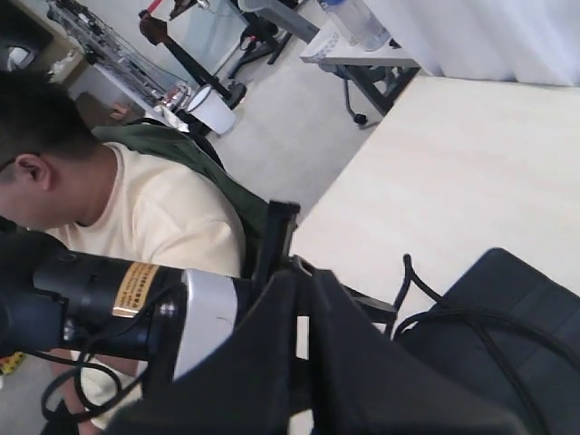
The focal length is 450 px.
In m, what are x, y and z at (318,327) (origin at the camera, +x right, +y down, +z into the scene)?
(0.006, 0.027, 0.095)

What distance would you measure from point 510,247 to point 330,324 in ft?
1.514

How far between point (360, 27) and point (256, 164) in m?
1.530

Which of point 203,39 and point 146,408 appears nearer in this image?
point 146,408

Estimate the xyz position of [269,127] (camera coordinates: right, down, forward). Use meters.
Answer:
(-0.121, -0.453, 2.776)

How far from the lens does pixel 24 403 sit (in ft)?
9.262

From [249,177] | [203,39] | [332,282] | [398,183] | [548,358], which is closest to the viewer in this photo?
[332,282]

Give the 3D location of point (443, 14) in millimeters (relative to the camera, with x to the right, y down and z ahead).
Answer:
(201, -241, 587)

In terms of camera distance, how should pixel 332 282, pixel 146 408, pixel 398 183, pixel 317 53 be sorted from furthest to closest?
1. pixel 317 53
2. pixel 398 183
3. pixel 332 282
4. pixel 146 408

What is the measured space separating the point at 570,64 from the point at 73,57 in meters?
3.363

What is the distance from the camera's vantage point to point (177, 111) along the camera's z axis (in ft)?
11.345

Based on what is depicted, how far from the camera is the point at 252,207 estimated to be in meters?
0.919

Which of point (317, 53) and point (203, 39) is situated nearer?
point (317, 53)

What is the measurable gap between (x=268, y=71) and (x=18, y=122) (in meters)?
2.788

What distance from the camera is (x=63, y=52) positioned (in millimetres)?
3167

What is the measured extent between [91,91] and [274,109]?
165.2 centimetres

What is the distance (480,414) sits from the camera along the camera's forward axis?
0.055 metres

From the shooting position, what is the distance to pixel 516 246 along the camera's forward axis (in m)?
0.483

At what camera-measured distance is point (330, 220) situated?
0.710 m

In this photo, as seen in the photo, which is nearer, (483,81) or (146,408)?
(146,408)

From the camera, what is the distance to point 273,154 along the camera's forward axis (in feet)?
8.359

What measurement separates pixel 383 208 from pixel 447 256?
0.137 m

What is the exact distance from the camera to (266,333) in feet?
0.270
